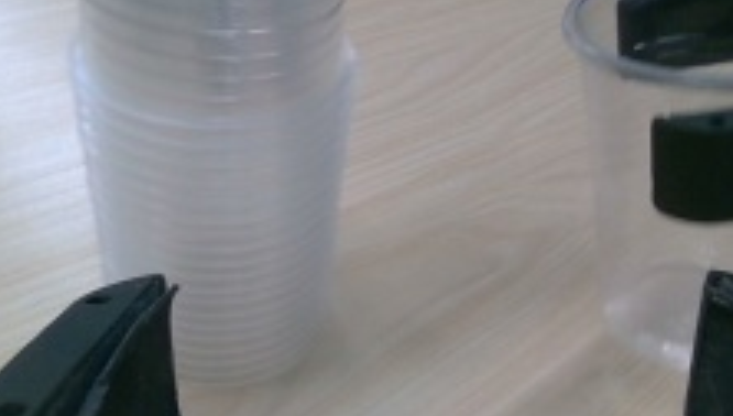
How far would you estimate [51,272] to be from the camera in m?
0.24

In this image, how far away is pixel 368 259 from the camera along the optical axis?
269mm

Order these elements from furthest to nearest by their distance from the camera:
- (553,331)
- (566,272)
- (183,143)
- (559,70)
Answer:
1. (559,70)
2. (566,272)
3. (553,331)
4. (183,143)

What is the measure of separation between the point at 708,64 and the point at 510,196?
5.02 inches

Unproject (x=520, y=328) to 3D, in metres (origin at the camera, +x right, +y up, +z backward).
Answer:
(0.054, -0.042, -0.248)

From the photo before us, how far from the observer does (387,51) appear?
0.41 meters

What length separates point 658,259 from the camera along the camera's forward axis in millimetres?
177

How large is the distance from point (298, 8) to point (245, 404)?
115 millimetres

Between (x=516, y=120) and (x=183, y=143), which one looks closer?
(x=183, y=143)

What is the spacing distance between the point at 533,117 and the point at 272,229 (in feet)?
0.73

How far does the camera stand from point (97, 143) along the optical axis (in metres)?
0.17

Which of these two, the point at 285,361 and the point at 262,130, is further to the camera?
the point at 285,361

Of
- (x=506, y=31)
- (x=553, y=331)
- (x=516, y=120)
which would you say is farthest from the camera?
(x=506, y=31)

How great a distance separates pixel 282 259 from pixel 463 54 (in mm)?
261

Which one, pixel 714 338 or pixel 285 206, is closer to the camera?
pixel 714 338

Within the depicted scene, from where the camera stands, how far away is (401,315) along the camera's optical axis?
24.6 centimetres

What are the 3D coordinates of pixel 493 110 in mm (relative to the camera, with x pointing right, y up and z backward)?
(65, 49, -371)

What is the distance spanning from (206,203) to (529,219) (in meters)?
0.17

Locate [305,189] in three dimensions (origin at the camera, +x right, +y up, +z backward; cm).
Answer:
(-1.6, 0.4, -18.7)

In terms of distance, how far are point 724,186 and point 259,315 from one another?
12.2 centimetres

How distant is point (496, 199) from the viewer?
309 millimetres

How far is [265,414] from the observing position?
0.21 metres

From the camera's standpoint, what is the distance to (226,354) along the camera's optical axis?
204 millimetres
